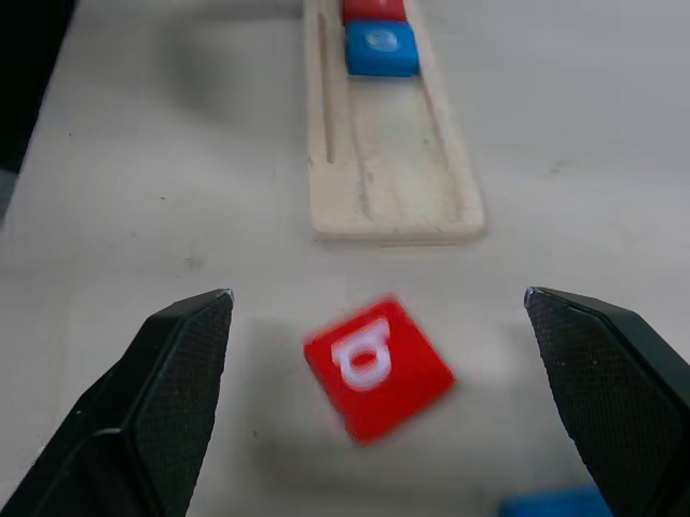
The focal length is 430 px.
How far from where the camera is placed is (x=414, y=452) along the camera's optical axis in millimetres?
106

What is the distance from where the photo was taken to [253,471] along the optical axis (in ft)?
0.333

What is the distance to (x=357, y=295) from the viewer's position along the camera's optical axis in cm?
13.0

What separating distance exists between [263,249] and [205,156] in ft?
0.158

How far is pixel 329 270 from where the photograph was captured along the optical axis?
5.32 inches

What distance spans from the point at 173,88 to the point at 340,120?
7.3 centimetres

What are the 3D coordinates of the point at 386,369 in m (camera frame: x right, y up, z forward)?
(0.013, -0.030, 0.115)

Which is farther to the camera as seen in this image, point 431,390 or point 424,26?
point 424,26

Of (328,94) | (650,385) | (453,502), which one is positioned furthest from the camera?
(328,94)

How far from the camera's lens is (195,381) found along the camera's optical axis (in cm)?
7.6

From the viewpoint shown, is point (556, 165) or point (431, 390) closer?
point (431, 390)

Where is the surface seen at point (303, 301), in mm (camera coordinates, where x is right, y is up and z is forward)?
(-11, -13, 128)

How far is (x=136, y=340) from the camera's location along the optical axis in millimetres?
69

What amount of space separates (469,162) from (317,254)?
74mm

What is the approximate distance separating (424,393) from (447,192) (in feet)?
0.249

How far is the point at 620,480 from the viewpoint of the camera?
0.069 meters

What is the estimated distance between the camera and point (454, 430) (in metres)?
0.109
